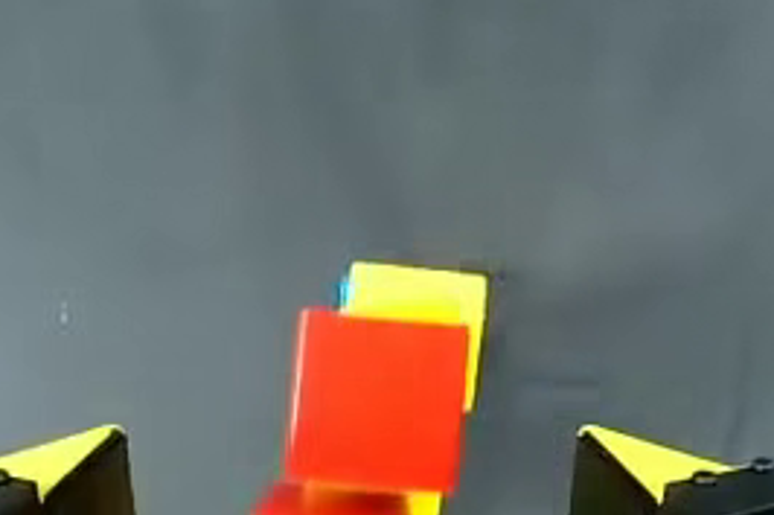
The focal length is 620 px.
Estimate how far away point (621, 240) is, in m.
0.223
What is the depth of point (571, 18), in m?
0.242
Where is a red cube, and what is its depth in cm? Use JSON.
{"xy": [376, 414], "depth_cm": 10.2}
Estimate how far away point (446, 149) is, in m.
0.232
